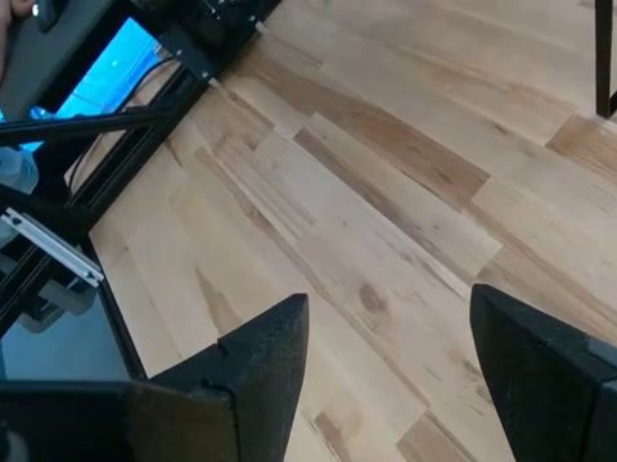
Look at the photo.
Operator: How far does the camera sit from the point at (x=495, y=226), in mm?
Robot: 338 mm
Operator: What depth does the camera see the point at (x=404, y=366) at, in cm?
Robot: 33.9 cm
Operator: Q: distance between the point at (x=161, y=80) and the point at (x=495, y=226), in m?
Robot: 0.620 m
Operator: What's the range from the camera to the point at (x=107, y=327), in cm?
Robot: 176.6 cm
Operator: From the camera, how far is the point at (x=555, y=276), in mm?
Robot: 299 mm
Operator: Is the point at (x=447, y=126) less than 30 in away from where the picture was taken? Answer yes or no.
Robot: yes
